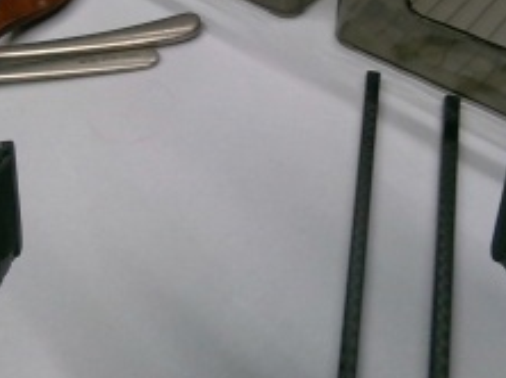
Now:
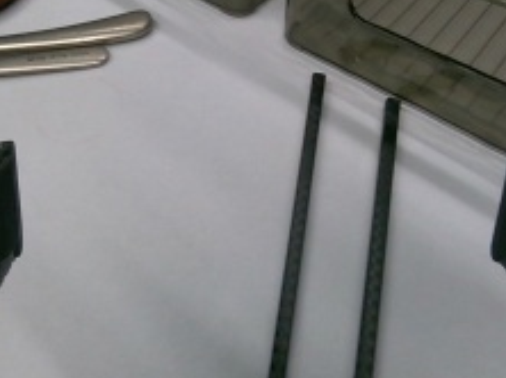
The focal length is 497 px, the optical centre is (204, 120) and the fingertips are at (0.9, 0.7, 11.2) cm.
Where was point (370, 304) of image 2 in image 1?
[440, 304]
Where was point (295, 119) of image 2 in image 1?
[350, 118]
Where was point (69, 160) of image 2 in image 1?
[123, 160]
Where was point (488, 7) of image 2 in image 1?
out of view
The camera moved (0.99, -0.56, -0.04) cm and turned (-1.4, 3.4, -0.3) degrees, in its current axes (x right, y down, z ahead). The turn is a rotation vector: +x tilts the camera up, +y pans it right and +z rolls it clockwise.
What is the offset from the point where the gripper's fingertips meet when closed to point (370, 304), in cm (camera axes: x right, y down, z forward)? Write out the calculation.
In image 1: (440, 304)
Lens distortion: small
With the camera's turn undone = (440, 304) rotated by (1.4, -3.4, 0.3) degrees = (402, 287)
Disparity in x = 402 - 370 = 32 px
Pixels from centre = 402 - 204 = 198 px
Depth = (focal length * move right - pixels from centre * move ahead) / disparity = (497 * 0.99 - 198 * (-0.04)) / 32 = (492.03 - (-7.92)) / 32 = 499.95 / 32 = 15.6 cm
Right of the camera = (x - centre x) * depth / focal length = (370 - 204) * 15.6 / 497 = 5.2 cm
Down from the camera = (y - centre y) * depth / focal length = (304 - 120) * 15.6 / 497 = 5.8 cm
From the fingertips = (right, down, depth) - fingertips = (5.2, 5.8, 15.6) - (0.9, 0.7, 11.2) = (4.3, 5.1, 4.4) cm
Between the fingers? no
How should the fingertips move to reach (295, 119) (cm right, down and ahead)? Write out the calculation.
In image 1: (350, 118)
Lens distortion: small
With the camera's turn undone = (350, 118) rotated by (1.4, -3.4, 0.3) degrees = (319, 107)
Disparity in x = 319 - 295 = 24 px
Pixels from centre = 319 - 204 = 115 px
Depth = (focal length * move right - pixels from centre * move ahead) / disparity = (497 * 0.99 - 115 * (-0.04)) / 24 = (492.03 - (-4.6)) / 24 = 496.63 / 24 = 20.7 cm
Right of the camera = (x - centre x) * depth / focal length = (295 - 204) * 20.7 / 497 = 3.8 cm
Down from the camera = (y - centre y) * depth / focal length = (119 - 120) * 20.7 / 497 = 0.0 cm
From the fingertips = (right, down, depth) - fingertips = (3.8, 0.0, 20.7) - (0.9, 0.7, 11.2) = (2.9, -0.7, 9.5) cm
Between the fingers? no
